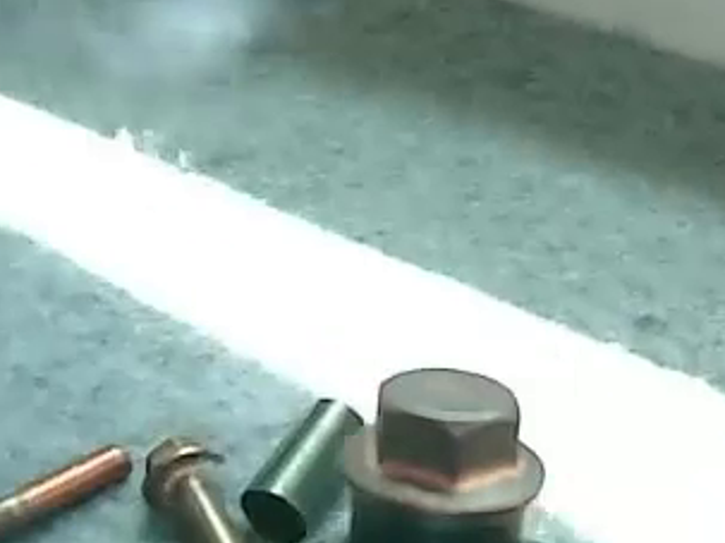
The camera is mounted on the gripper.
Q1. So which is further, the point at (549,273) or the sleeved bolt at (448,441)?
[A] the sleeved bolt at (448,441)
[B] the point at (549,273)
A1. B

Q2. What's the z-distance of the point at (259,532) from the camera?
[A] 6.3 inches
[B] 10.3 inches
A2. B

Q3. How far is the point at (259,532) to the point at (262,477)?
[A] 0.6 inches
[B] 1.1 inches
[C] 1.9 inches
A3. A

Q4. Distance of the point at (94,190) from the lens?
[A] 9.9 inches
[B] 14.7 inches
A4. B

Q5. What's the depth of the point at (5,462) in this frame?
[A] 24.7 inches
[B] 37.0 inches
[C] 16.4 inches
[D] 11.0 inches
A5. D

